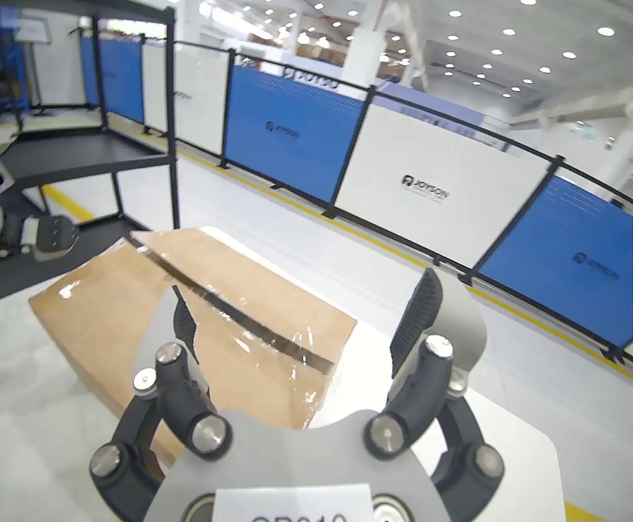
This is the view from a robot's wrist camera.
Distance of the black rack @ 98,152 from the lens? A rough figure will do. Estimated at 58 cm.
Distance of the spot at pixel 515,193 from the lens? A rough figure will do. Estimated at 176 cm.
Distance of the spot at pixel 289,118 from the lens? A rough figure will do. Estimated at 221 cm.
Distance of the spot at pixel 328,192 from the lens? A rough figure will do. Estimated at 237 cm.
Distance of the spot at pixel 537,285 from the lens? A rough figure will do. Estimated at 197 cm.
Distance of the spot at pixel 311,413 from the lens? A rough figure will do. Estimated at 22 cm.
